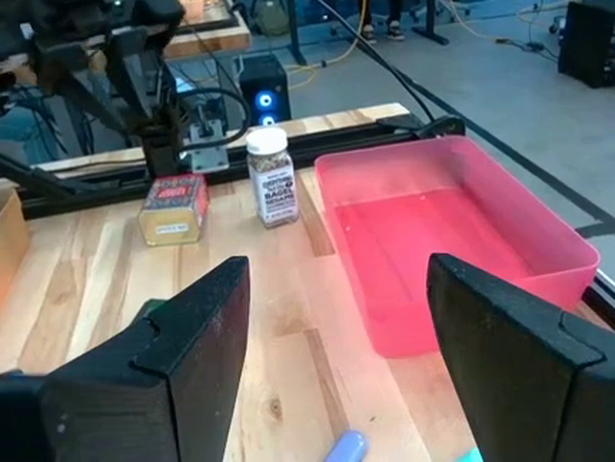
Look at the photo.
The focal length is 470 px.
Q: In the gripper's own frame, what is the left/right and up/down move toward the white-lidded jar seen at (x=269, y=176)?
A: 5.3 centimetres left / 9.7 centimetres down
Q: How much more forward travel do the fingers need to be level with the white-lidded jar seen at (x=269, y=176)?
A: 40.4 centimetres
